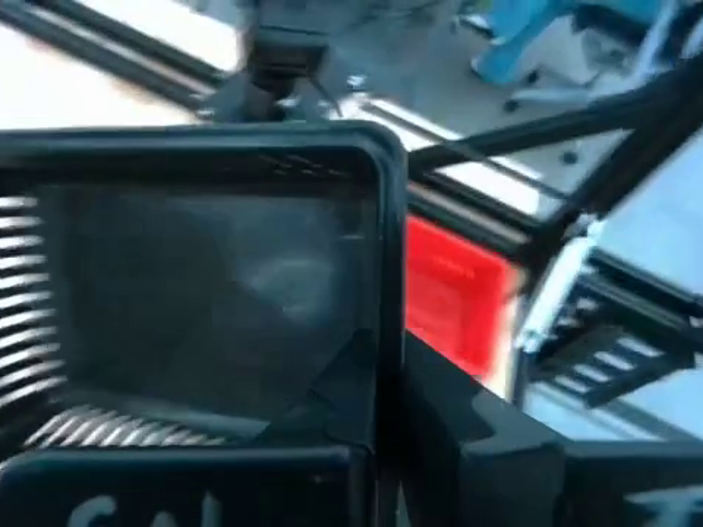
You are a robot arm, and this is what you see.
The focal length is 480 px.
farther item, the spot at pixel (x=66, y=106) vs the spot at pixel (x=132, y=305) - the spot at pixel (x=66, y=106)
farther item, the spot at pixel (x=97, y=404) vs the spot at pixel (x=634, y=432) - the spot at pixel (x=634, y=432)
farther item, the spot at pixel (x=609, y=303) vs the spot at pixel (x=504, y=284) - the spot at pixel (x=609, y=303)
